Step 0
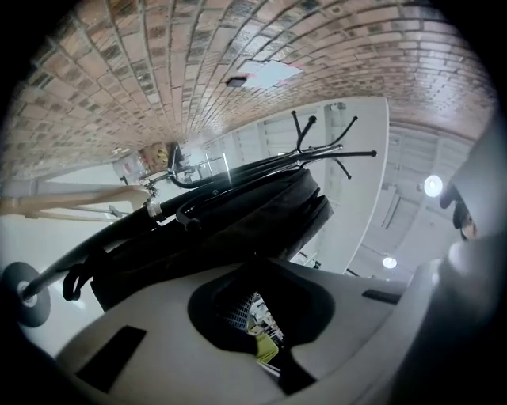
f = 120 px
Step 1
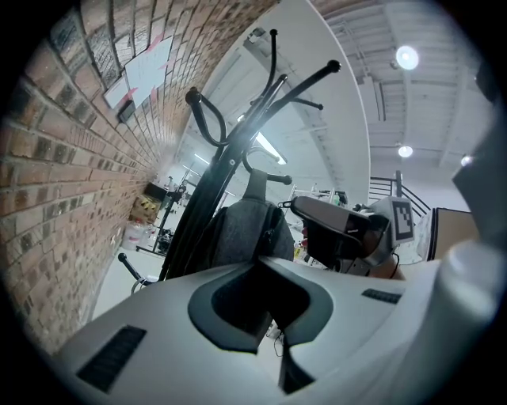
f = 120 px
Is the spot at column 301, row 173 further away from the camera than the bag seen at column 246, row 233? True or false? true
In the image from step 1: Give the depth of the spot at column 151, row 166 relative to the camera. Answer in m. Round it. 1.4 meters
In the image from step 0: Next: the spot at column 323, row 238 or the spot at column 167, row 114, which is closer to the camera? the spot at column 167, row 114
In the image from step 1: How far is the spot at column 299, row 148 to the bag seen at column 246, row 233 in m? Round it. 2.5 meters
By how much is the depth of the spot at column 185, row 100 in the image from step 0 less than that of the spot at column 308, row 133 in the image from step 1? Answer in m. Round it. 1.0 meters
